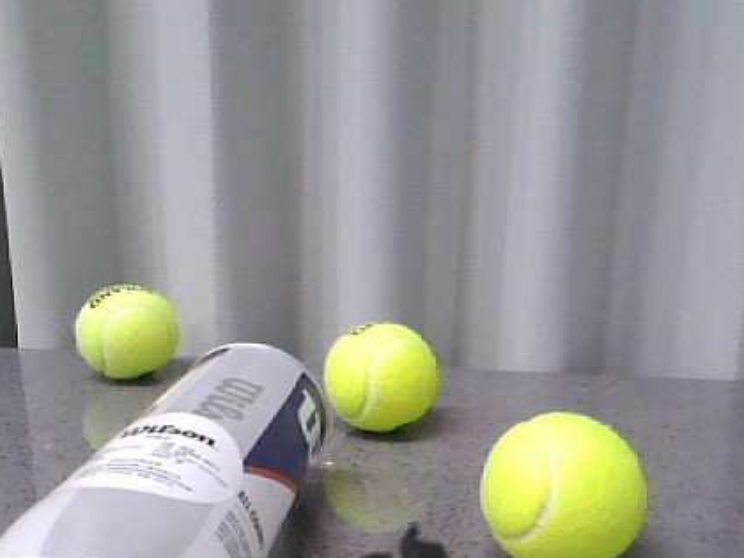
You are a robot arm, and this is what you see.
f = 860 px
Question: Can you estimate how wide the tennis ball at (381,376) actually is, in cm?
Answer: About 6.8 centimetres

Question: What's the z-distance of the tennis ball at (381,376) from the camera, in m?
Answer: About 0.490 metres

